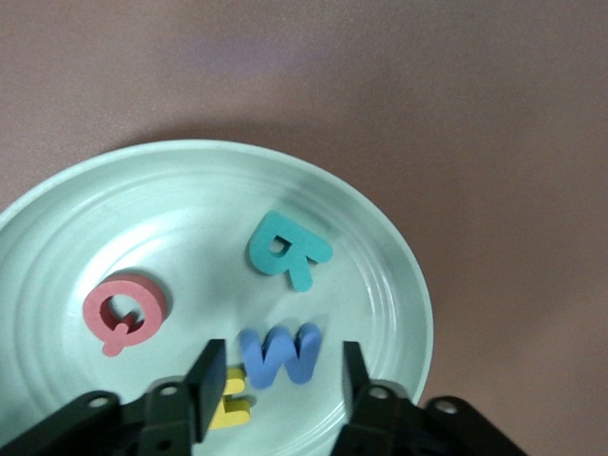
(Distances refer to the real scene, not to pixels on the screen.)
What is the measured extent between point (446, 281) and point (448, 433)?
105mm

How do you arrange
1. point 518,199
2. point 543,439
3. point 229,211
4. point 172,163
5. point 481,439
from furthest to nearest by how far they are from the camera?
point 543,439 → point 518,199 → point 229,211 → point 172,163 → point 481,439

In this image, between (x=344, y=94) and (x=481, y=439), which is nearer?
(x=481, y=439)

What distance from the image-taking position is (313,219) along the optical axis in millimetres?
161

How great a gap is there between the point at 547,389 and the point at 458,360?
2.86 inches

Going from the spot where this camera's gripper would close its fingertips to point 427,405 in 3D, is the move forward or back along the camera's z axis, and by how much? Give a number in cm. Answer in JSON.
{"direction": "back", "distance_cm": 5.5}

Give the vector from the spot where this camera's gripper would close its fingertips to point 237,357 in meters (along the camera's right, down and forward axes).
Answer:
(-0.024, 0.000, 0.019)

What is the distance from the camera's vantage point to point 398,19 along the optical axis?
147 mm

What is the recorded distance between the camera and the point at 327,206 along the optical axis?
0.155 meters

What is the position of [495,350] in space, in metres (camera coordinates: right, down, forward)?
(0.110, 0.069, 0.212)

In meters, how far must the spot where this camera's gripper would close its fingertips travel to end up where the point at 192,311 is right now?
0.050

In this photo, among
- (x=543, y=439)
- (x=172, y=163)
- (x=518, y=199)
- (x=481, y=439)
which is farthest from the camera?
(x=543, y=439)

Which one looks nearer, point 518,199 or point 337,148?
point 337,148

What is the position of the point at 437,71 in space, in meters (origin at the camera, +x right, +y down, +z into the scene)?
(0.056, -0.068, 0.156)

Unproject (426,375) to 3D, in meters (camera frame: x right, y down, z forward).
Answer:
(0.057, 0.069, 0.175)

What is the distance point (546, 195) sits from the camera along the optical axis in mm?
184

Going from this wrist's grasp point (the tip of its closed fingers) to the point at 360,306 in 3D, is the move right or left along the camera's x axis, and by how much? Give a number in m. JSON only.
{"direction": "right", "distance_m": 0.036}

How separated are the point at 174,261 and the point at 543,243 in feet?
0.613

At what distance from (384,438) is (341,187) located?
8.3 centimetres

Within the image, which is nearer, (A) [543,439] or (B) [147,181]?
(B) [147,181]

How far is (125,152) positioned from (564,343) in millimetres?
254

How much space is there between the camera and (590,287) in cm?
20.9

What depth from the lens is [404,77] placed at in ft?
0.508

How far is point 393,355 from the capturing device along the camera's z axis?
7.26 inches

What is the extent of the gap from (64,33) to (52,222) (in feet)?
0.226

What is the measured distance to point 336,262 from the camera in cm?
17.1

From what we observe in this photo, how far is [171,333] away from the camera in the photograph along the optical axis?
173mm
